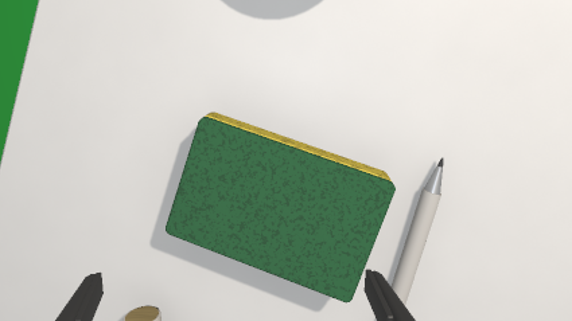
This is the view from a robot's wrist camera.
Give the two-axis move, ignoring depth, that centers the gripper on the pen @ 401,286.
Move the gripper 0.087 metres to the right and 0.079 metres down.
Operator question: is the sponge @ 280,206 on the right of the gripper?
yes
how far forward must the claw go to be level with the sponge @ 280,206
About 0.104 metres along the axis.
